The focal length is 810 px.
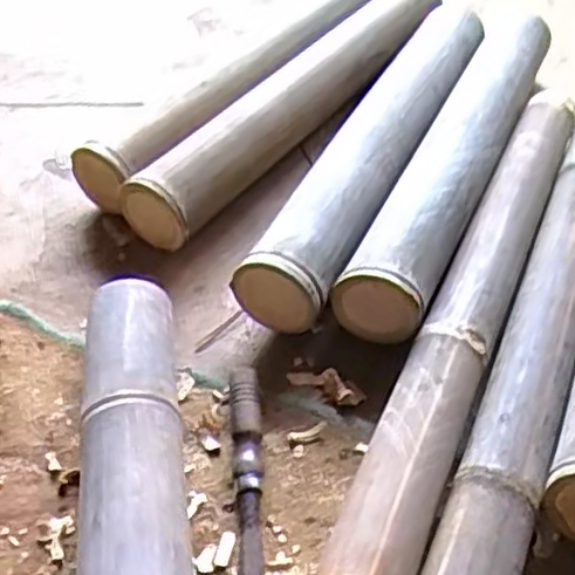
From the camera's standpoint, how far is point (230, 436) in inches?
24.35

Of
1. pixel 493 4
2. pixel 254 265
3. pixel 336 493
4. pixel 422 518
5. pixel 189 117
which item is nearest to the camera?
pixel 422 518

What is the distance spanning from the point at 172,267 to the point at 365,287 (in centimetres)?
20.0

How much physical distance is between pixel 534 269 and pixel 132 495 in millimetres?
403

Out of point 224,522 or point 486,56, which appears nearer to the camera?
point 224,522

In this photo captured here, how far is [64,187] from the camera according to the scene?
0.857 metres

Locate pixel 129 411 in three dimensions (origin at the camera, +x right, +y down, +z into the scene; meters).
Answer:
(-0.108, 0.085, 0.544)

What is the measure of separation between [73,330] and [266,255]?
0.621 feet

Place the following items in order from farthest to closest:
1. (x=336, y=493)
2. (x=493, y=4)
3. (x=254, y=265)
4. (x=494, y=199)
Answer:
(x=493, y=4) → (x=494, y=199) → (x=254, y=265) → (x=336, y=493)

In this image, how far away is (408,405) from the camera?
58.4 cm

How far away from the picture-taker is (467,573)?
48.8 centimetres

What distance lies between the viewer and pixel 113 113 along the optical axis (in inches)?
37.99

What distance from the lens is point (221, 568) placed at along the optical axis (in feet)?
1.789

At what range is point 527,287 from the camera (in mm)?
689

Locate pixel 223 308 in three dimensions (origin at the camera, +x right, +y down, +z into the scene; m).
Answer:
(-0.059, 0.019, 0.732)

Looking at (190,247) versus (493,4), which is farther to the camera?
(493,4)

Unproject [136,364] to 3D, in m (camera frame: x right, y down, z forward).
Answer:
(-0.109, 0.055, 0.572)

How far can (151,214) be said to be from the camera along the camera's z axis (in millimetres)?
747

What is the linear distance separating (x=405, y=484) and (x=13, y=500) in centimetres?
28.3

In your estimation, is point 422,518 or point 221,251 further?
point 221,251

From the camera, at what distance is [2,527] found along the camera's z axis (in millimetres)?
560

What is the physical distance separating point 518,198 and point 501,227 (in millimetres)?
49

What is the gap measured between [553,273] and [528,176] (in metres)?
0.141
